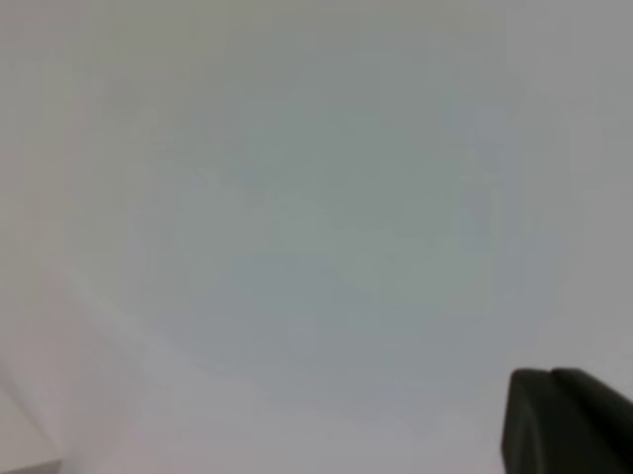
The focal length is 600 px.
<question>What's the as-the-crow-flies distance from the spot at (355, 406) to the spot at (454, 306)?
[a] 0.120 metres
[b] 0.242 metres</question>
<answer>[a]</answer>
<question>Please report the distance between the lens and the spot at (300, 211).
[a] 0.556 metres
[b] 1.188 metres</question>
<answer>[a]</answer>
<question>Out of the spot at (606, 179) and the spot at (33, 33), which is closer in?
[a] the spot at (606, 179)
[b] the spot at (33, 33)</question>
<answer>[a]</answer>
<question>Is the camera closer to the spot at (454, 306) than to the spot at (250, 145)?
[a] Yes
[b] No</question>
<answer>[a]</answer>
